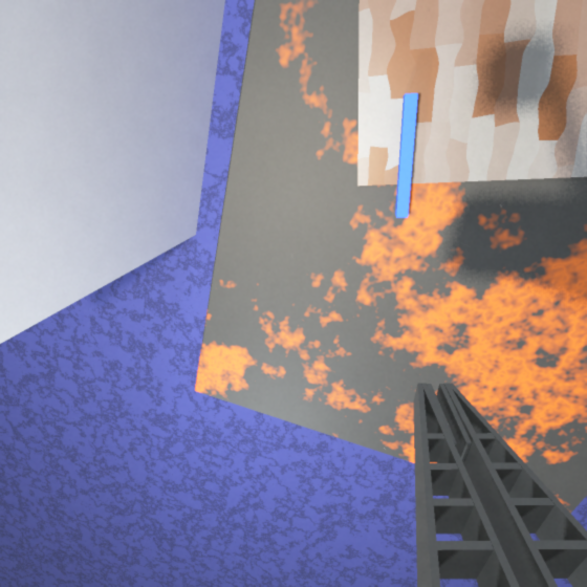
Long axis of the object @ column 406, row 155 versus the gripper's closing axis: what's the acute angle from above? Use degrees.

Around 88 deg

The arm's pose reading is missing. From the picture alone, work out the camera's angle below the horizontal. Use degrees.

Around 65 deg

